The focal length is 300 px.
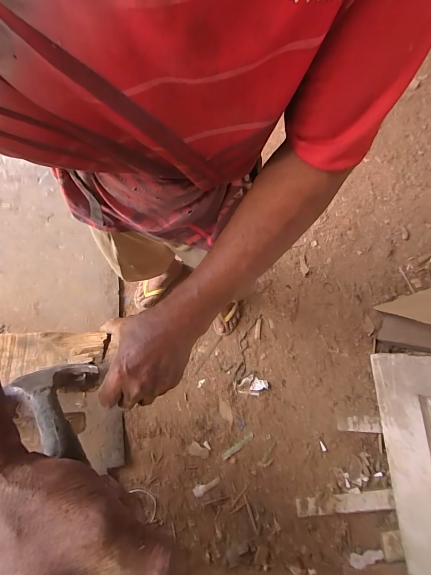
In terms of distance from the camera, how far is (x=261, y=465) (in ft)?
3.60

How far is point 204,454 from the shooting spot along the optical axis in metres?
1.09

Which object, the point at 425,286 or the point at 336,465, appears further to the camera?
the point at 425,286

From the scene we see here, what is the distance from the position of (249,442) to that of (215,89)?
115.8 centimetres

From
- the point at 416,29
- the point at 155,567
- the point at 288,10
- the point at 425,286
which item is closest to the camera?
the point at 155,567

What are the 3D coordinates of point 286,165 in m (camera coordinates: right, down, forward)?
(0.070, -0.121, 0.296)

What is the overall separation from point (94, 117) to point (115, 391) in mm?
269

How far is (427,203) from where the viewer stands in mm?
1348

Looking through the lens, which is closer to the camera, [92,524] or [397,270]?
[92,524]

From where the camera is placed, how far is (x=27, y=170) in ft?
4.40

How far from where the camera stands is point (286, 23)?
0.17m

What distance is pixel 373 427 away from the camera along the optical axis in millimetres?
1134

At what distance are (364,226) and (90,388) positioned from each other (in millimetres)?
1351

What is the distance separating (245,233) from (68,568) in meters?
0.27

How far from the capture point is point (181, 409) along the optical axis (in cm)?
111.6

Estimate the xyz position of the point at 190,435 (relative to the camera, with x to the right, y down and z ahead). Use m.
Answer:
(-0.093, 0.542, 1.091)

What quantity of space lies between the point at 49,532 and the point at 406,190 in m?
1.63

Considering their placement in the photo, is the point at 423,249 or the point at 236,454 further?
the point at 423,249

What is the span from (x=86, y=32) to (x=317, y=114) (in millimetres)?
172

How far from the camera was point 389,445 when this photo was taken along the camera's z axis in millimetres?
1093

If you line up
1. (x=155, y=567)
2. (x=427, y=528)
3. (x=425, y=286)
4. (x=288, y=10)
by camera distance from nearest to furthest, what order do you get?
1. (x=155, y=567)
2. (x=288, y=10)
3. (x=427, y=528)
4. (x=425, y=286)

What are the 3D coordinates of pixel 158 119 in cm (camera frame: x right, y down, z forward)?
(-4.6, -13.6, 24.1)

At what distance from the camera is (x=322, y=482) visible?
109.0 cm
